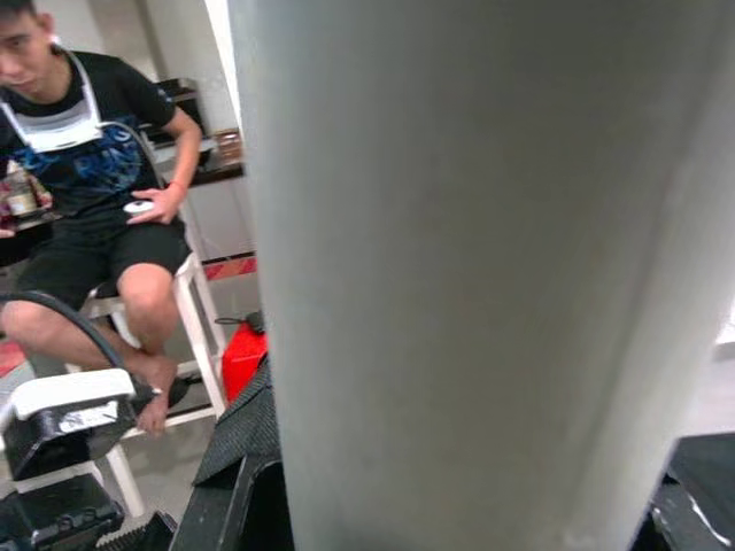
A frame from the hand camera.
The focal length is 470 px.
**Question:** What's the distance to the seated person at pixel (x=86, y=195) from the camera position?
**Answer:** It's about 1.229 metres away.

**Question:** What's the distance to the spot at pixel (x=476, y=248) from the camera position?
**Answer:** It's about 0.042 metres away.

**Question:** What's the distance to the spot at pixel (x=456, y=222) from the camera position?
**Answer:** It's about 0.042 metres away.

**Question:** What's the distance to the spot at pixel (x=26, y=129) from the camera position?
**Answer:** It's about 1.119 metres away.

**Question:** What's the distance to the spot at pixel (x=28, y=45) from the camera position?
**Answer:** It's about 0.991 metres away.

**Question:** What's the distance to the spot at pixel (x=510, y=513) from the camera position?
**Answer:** It's about 0.055 metres away.

